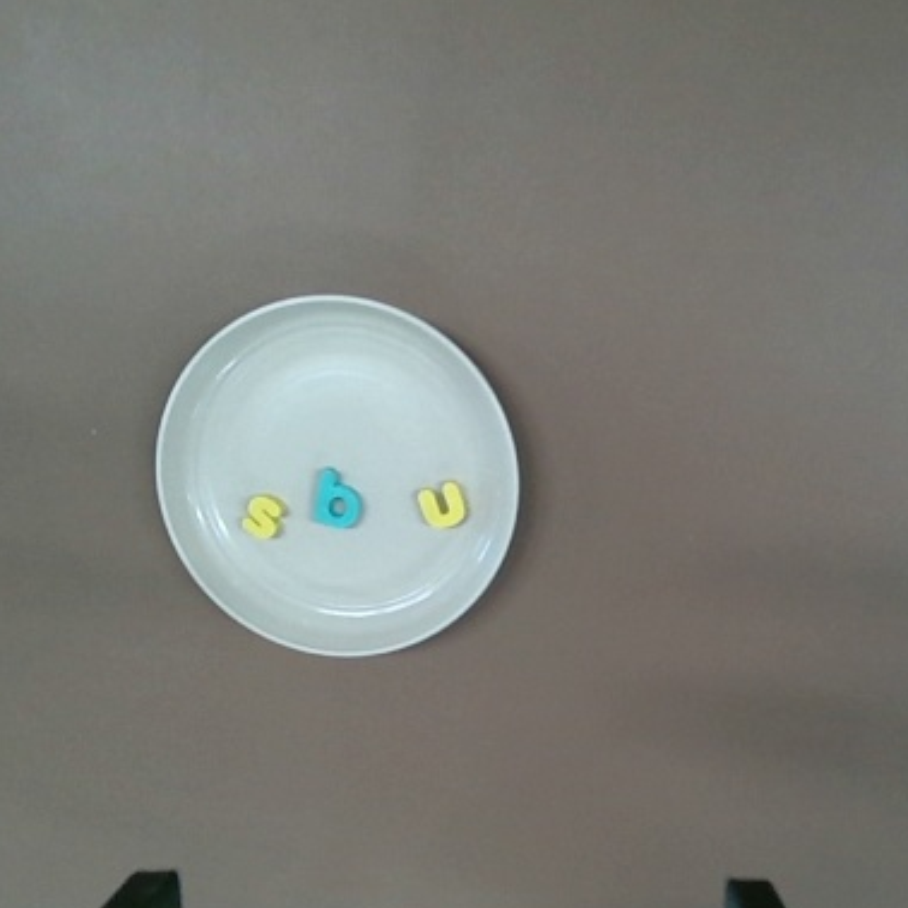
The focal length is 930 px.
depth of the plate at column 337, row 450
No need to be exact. 52 centimetres
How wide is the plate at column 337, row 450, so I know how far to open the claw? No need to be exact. 20 centimetres
